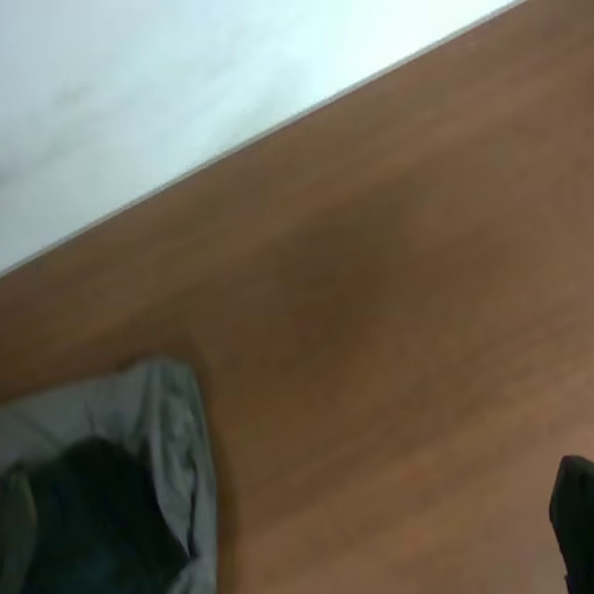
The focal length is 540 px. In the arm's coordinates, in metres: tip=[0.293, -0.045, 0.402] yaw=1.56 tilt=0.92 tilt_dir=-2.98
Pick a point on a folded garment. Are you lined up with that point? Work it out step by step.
Folded garment: at (122, 479)
Spot straight below the gripper: (399, 540)
Error right in the image ≈ -0.232 m
Error up in the image ≈ 0.047 m
Image right, in the arm's axes = (cos(yaw), sin(yaw)) = (cos(1.56), sin(1.56)) = (0.011, 1.000)
Image up, in the arm's axes = (-sin(yaw), cos(yaw)) = (-1.000, 0.011)
Move = error right × image right + error up × image up = -0.232 × (0.011, 1.000) + 0.047 × (-1.000, 0.011) = (-0.050, -0.231) m
New position = tip + move = (0.293, -0.045) + (-0.050, -0.231) = (0.243, -0.276) m
Distance to move = √((-0.050)² + (-0.231)²) = 0.236 m
Lined up (within 0.02 m)? 0.236 ≥ 0.02, so no
